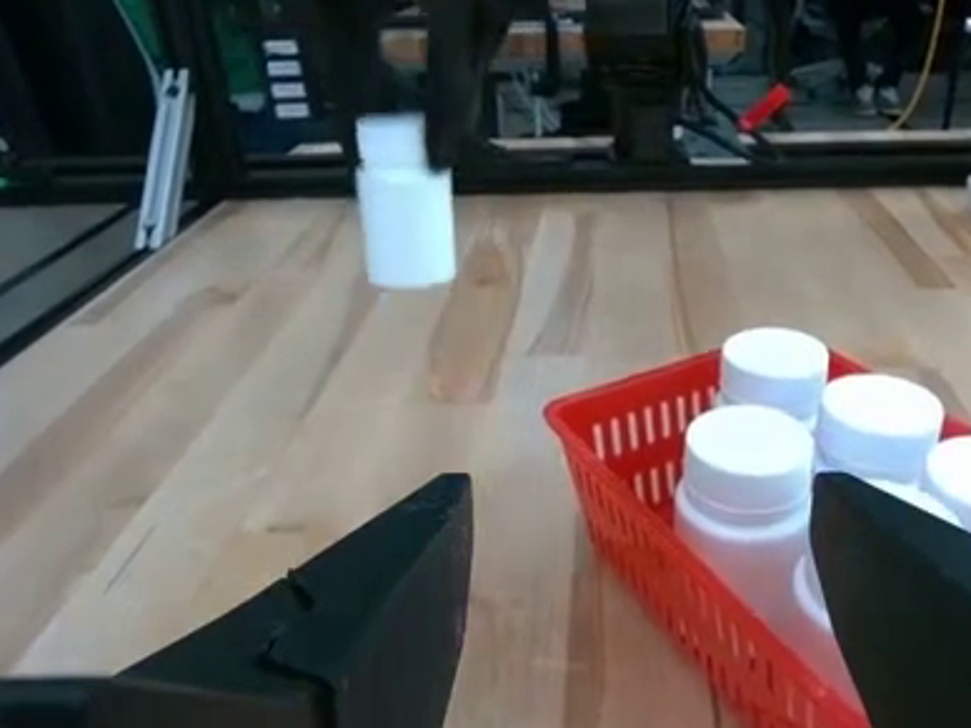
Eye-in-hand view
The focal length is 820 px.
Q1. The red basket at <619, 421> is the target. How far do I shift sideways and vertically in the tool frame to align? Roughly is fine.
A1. 2 millimetres right, 61 millimetres down

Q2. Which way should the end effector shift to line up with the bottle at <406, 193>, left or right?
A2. left

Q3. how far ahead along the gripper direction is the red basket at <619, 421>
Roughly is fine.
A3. about 171 millimetres

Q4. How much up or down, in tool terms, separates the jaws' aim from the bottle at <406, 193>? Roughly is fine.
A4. 7 millimetres up

